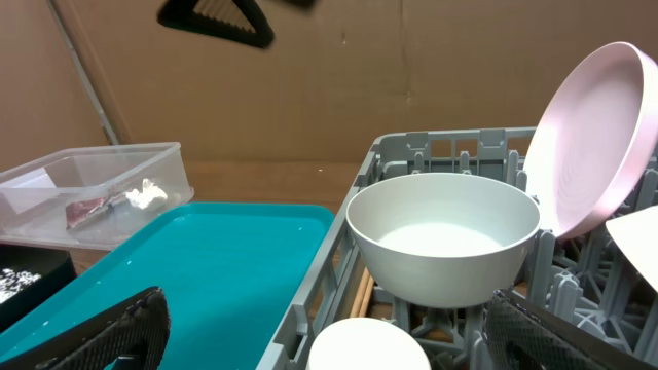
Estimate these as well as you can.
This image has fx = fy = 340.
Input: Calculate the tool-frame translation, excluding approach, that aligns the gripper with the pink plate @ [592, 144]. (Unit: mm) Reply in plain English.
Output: In the gripper frame, pointing the fingers straight at the pink plate @ [592, 144] calls for a shift of 245 millimeters right and 22 millimeters down.
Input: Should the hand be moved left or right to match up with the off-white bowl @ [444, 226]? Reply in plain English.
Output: The off-white bowl @ [444, 226] is positioned to the gripper's right.
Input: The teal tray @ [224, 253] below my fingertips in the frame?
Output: No.
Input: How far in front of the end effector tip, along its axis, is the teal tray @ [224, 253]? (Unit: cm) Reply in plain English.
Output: The approach depth from the fingertips to the teal tray @ [224, 253] is about 29.5 centimeters.
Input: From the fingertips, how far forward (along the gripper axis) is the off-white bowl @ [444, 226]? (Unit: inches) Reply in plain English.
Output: Projected onto the approach axis, the distance from the fingertips to the off-white bowl @ [444, 226] comes to 5.9 inches.
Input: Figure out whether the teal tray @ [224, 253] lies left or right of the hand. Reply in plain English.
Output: To line up with the teal tray @ [224, 253], the gripper must shift left.
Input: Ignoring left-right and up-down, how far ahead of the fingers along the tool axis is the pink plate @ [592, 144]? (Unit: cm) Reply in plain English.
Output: Projected onto the approach axis, the distance from the fingertips to the pink plate @ [592, 144] comes to 22.3 centimeters.
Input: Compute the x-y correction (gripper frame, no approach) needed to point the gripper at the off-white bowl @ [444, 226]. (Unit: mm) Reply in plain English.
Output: The alignment correction needed for the off-white bowl @ [444, 226] in gripper coordinates is 91 millimeters right and 66 millimeters down.
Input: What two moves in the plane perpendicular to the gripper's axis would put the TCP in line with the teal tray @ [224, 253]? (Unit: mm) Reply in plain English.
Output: The sideways and vertical offset from the gripper's axis to the teal tray @ [224, 253] is 138 millimeters left and 199 millimeters down.
